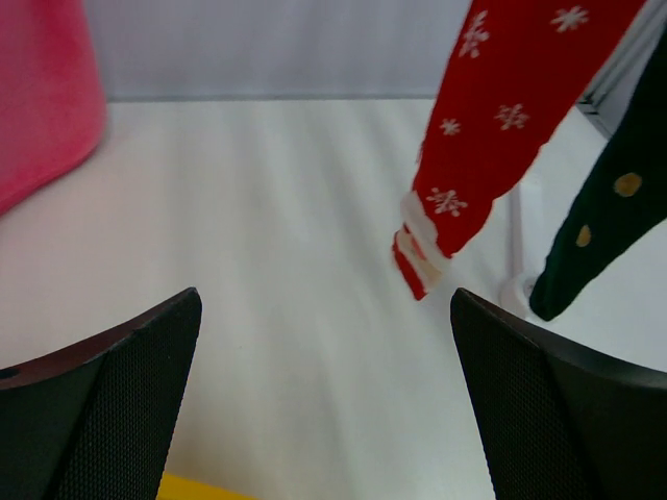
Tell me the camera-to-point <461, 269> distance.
434 millimeters
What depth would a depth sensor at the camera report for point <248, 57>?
524 millimeters
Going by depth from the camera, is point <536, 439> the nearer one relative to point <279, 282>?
yes
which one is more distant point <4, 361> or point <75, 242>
point <75, 242>
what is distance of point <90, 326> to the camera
334 millimeters
